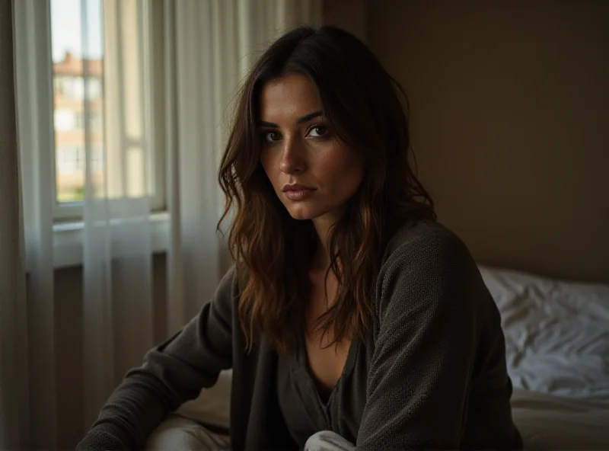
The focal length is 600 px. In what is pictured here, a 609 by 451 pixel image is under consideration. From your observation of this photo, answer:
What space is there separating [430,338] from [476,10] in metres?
1.96

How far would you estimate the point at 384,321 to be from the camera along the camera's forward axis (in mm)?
871

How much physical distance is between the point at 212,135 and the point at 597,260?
1483 mm

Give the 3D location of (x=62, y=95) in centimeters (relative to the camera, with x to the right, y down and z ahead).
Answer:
(-60, -32, 149)

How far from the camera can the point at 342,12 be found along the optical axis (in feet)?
8.24

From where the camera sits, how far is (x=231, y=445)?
1.20 metres

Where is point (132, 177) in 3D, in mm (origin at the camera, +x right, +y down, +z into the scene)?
(-481, -133, 1686)

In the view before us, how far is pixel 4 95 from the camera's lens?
1.25 m

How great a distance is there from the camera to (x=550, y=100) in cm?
228

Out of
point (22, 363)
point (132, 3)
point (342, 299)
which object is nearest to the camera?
point (342, 299)

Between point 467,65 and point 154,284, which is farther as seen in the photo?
point 467,65

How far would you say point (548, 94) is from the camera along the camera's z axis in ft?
7.49

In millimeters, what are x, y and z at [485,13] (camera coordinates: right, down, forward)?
(711, -834, 2375)

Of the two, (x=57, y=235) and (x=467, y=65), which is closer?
(x=57, y=235)

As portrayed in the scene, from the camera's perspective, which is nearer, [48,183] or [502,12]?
[48,183]

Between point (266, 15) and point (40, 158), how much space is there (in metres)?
1.04

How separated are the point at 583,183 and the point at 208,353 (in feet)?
5.51

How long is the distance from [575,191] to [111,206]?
1.66 m

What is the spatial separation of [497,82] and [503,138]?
22 centimetres

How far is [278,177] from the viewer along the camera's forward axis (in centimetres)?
103

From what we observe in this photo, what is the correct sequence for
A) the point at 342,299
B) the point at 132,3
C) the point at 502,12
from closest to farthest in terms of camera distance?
the point at 342,299 < the point at 132,3 < the point at 502,12

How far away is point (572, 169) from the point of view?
2.26m

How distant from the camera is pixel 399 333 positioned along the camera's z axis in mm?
819
